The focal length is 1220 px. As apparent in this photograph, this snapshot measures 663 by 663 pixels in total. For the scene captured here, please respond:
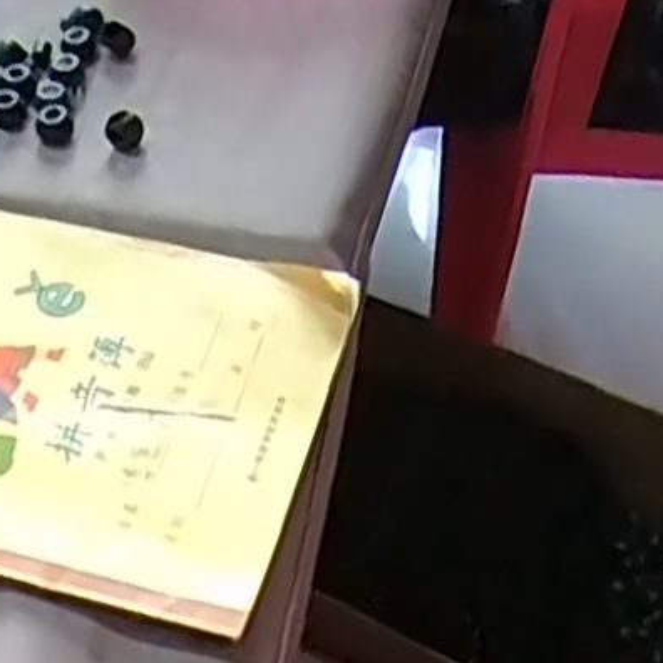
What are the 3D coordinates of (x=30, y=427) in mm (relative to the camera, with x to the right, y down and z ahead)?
(-103, 33, 413)

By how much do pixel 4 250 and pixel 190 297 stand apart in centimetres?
7.7

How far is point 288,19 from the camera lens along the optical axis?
1.824 feet

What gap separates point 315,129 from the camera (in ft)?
1.658

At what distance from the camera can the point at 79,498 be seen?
0.394m

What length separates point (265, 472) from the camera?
401 millimetres

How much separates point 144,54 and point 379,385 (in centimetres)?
40.3

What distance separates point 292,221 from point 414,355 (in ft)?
1.385

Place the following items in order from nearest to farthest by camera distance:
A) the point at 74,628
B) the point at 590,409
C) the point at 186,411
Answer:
the point at 74,628
the point at 186,411
the point at 590,409

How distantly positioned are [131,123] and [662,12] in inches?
15.34

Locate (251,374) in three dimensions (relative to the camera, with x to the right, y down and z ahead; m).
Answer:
(-0.028, 0.015, 0.426)

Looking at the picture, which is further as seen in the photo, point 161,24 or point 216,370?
point 161,24

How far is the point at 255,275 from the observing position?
452 mm

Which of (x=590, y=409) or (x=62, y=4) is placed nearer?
(x=62, y=4)

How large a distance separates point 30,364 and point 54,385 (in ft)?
0.046

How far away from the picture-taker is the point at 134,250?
18.18 inches

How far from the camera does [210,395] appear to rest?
422mm

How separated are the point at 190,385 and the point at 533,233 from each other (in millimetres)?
723

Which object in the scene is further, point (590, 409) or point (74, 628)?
point (590, 409)

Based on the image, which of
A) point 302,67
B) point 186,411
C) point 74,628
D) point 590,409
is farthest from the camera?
point 590,409

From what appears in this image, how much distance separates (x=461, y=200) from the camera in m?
0.913

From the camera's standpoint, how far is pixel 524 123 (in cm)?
83.1

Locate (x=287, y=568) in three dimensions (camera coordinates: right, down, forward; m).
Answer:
(-0.014, 0.074, 0.386)
